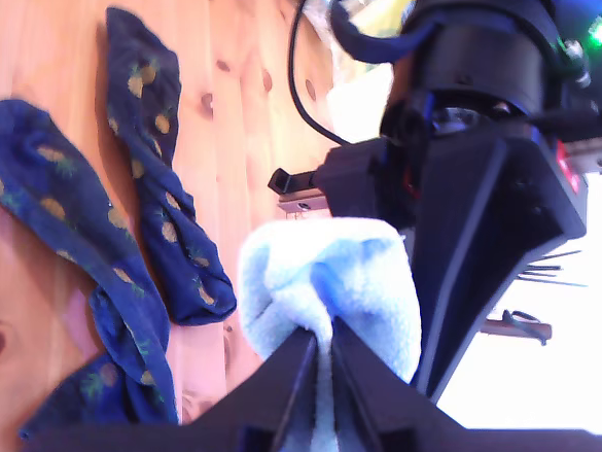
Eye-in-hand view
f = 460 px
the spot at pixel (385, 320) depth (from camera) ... 11.5 cm
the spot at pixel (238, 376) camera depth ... 39.7 cm
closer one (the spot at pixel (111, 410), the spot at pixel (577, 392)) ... the spot at pixel (111, 410)
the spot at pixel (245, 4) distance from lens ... 62.2 cm
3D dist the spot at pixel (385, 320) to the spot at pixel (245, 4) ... 60.3 cm
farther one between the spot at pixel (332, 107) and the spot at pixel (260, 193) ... the spot at pixel (332, 107)
